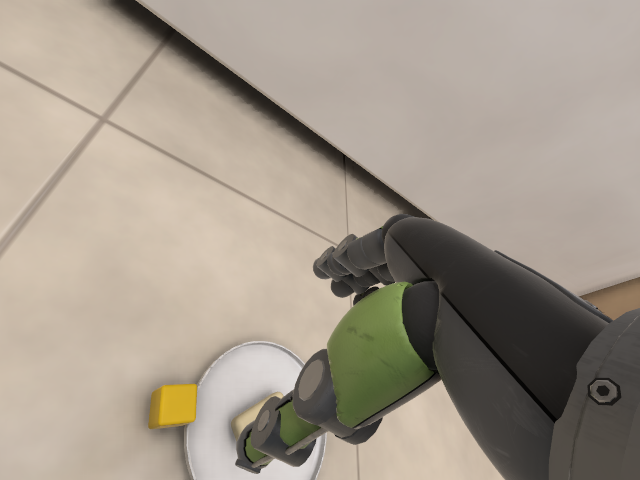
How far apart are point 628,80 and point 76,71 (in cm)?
81.4

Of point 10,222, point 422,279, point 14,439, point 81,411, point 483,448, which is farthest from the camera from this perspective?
point 10,222

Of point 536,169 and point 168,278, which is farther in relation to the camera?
point 536,169

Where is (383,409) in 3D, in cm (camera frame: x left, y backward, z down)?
(-1.8, -9.2, 4.8)

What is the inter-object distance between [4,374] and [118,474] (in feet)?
0.362

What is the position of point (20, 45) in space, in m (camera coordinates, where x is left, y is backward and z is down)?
(0.333, -0.358, -0.216)

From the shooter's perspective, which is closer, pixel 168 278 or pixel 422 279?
pixel 422 279

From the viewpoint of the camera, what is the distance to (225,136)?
51.0 centimetres

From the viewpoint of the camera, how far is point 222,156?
0.484 meters

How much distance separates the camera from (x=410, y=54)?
0.505 meters

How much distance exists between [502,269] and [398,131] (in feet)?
1.912

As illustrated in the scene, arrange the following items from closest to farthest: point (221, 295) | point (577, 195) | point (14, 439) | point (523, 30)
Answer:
point (14, 439)
point (221, 295)
point (523, 30)
point (577, 195)

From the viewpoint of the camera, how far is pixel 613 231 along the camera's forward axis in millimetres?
824

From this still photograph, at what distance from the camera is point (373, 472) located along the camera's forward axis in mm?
392

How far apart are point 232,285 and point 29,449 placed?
0.693 ft

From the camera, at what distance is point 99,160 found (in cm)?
35.4

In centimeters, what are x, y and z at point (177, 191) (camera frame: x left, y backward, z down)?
(17.7, -40.1, -6.0)

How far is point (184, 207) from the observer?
397 millimetres

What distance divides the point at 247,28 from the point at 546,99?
510 millimetres

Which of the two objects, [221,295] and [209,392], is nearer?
[209,392]

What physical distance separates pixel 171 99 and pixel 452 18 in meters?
0.424

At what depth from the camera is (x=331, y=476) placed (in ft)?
1.162

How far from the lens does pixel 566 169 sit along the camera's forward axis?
2.210 feet
